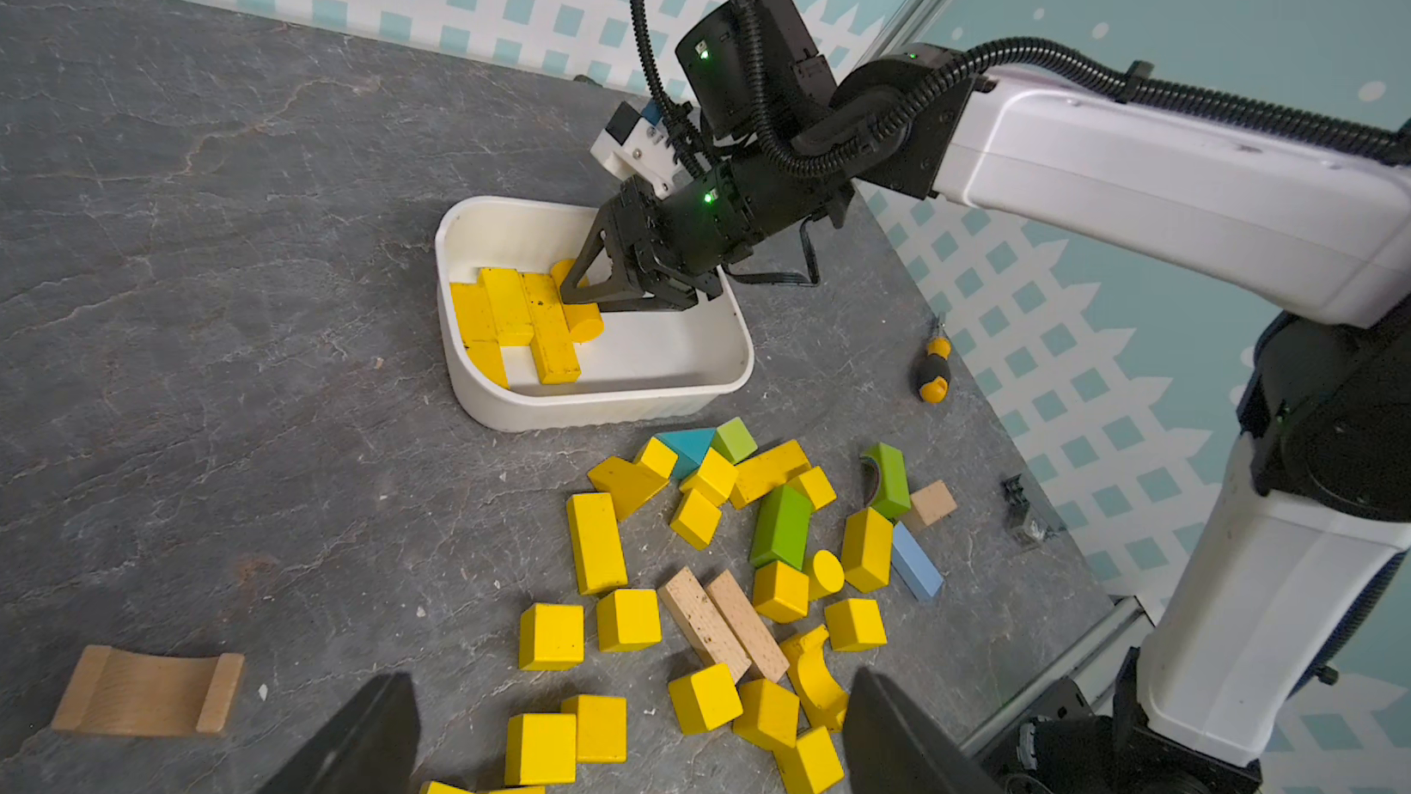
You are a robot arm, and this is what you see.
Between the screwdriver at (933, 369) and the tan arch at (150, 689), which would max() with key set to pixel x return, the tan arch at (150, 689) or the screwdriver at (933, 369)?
The screwdriver.
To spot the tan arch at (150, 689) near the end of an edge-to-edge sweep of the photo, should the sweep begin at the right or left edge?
Right.
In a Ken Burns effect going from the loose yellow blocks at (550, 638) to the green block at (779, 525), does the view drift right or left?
Right.
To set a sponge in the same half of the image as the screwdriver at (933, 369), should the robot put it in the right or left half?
Right.
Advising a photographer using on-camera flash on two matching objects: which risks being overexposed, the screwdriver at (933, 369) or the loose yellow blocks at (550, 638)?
The loose yellow blocks.
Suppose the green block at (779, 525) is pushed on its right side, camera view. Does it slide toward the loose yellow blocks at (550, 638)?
Yes.
